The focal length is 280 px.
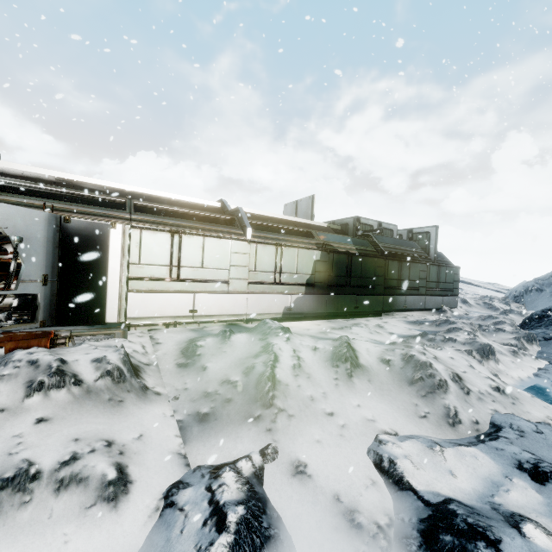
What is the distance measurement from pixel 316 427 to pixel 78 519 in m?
3.17

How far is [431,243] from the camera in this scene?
640 inches

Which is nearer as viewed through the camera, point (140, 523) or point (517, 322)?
point (140, 523)

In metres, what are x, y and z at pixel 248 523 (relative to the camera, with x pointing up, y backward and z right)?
(-2.49, -2.78, -0.27)

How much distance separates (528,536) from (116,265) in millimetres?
8767

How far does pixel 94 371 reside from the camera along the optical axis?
14.7 ft

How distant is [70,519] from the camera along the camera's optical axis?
278cm

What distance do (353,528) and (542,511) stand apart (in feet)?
7.46

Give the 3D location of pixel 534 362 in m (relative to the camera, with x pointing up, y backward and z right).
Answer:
(-3.03, -9.65, 9.03)

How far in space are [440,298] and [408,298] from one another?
3.09 meters

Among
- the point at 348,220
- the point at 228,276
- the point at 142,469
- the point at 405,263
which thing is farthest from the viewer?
the point at 348,220

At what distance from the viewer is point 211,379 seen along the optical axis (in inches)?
214

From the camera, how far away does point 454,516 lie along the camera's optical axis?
2973 mm

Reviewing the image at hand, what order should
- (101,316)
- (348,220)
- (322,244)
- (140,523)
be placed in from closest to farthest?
(140,523), (101,316), (322,244), (348,220)

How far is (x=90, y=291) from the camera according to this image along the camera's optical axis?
7.21 meters

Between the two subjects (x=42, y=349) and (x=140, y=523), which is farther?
(x=42, y=349)

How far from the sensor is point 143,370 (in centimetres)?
558

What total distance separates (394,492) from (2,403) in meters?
5.23

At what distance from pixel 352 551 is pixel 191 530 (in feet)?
5.41

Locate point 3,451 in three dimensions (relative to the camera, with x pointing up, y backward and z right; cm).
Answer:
(-199, -312, -309)

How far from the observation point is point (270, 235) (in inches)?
413

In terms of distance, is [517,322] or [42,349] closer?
[42,349]

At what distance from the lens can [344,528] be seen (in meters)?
3.04
